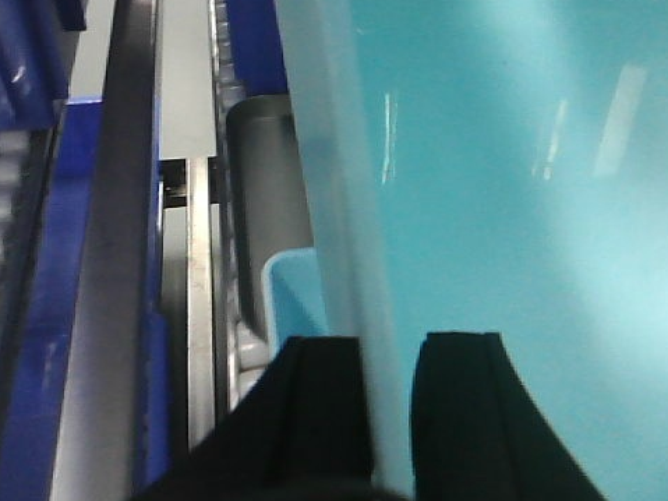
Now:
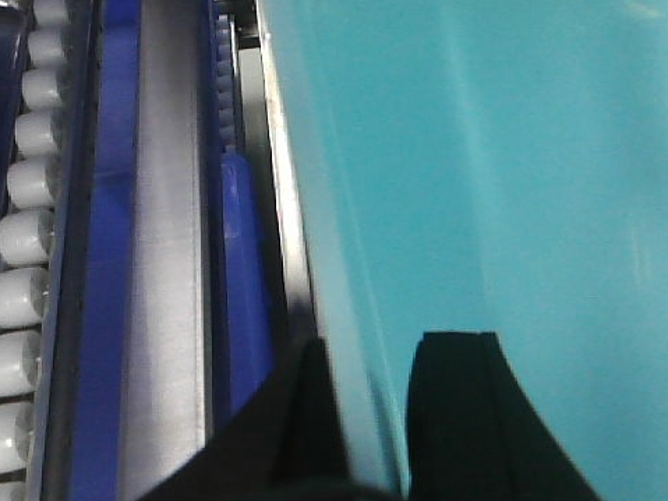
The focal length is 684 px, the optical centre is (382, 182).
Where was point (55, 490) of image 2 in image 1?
out of view
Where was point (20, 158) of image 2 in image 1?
out of view
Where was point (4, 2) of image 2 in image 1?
out of view
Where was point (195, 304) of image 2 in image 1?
[119, 461]
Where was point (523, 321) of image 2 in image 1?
hidden
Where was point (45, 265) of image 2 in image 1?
out of view
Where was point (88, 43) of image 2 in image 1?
[35, 205]
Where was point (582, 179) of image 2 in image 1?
hidden
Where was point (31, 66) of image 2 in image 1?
out of view
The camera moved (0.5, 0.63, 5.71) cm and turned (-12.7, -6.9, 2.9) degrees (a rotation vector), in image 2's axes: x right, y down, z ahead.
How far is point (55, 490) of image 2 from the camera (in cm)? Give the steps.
In image 1: out of view, so can't triangulate
Depth by eye ~ 31.3 cm
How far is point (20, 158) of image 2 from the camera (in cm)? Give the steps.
In image 1: out of view, so can't triangulate
Depth by eye ~ 40.1 cm
